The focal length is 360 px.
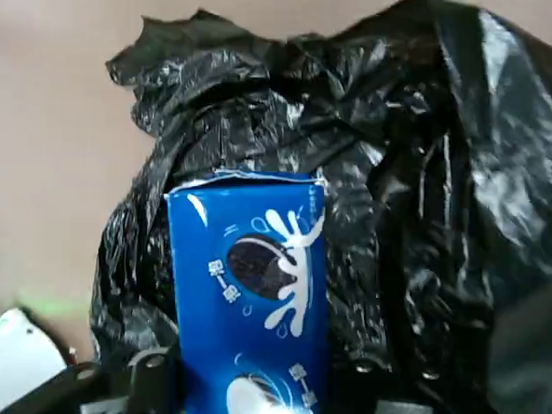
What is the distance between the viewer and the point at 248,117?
26.4 centimetres

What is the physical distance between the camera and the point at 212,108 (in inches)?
10.96

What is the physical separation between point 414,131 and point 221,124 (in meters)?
0.154

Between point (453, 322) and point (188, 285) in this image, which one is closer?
point (188, 285)

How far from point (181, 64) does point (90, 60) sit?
12.5 cm

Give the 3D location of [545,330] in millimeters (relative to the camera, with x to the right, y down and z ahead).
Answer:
(87, 40, 114)

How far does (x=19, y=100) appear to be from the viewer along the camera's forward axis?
0.411 m

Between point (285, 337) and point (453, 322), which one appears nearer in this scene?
point (285, 337)

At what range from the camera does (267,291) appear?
9.9 cm

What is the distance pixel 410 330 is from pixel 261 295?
0.093 meters

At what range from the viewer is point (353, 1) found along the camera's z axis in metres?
0.228

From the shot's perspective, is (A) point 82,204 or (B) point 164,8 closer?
(B) point 164,8

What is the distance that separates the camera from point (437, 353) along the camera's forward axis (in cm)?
15.0

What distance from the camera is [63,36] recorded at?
0.363 metres

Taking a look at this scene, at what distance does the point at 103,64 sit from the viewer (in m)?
0.341

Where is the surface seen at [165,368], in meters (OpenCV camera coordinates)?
(-0.032, 0.047, 0.103)

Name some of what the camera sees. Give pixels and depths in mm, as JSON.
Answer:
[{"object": "blue snack", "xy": [247, 292], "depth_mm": 100}]

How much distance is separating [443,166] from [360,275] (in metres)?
0.103
